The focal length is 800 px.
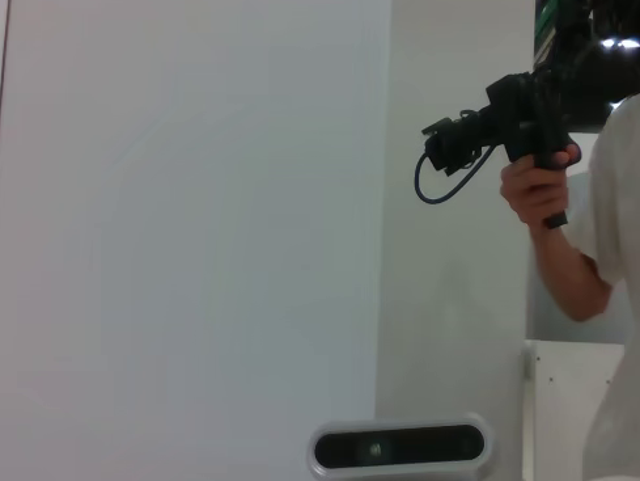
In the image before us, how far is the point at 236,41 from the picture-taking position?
0.832 m

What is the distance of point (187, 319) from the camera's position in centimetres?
79.3

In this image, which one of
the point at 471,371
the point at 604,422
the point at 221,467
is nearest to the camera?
the point at 221,467

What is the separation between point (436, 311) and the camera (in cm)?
183.9

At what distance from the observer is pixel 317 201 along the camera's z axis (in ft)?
2.630

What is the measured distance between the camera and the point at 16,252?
80.7 cm

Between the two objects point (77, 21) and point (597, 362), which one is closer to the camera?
point (77, 21)

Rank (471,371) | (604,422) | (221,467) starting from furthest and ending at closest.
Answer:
(471,371)
(604,422)
(221,467)

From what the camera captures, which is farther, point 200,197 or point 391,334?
point 391,334

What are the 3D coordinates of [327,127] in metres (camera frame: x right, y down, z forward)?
(0.008, -0.115, 0.812)

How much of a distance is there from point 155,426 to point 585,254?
73.1cm

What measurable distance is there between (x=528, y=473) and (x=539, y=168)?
111.6 cm

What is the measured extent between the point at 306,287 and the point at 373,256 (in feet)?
0.240

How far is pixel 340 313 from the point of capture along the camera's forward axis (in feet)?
2.570

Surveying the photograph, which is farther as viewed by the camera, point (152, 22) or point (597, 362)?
point (597, 362)

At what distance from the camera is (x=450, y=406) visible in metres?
1.827

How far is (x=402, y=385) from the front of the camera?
183.4 cm

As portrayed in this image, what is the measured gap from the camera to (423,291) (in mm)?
1843

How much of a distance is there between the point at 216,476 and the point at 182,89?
38.8 centimetres

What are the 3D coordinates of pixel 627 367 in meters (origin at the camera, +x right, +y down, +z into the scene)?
(0.413, 0.171, 1.064)

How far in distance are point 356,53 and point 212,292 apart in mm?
285

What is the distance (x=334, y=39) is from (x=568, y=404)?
4.195 ft

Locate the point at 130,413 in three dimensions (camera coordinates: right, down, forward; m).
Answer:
(-0.184, 0.169, 0.783)
